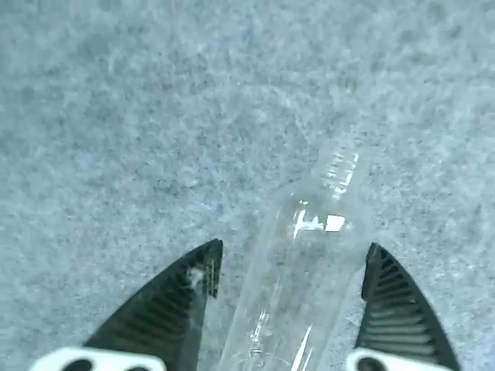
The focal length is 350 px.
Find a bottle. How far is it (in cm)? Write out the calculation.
Pixel: (313, 243)
Endpoints: (254, 251), (351, 279)
Span in the image = √((351 − 254)² + (279 − 251)²) = 101 px
Real span ≈ 4.7 cm
Distance from the camera = focal length × real span / span in the image = 350 × 4.7 / 101 = 16.3 cm
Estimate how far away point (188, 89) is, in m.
0.136
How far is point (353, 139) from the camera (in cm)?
14.3
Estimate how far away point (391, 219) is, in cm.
15.3
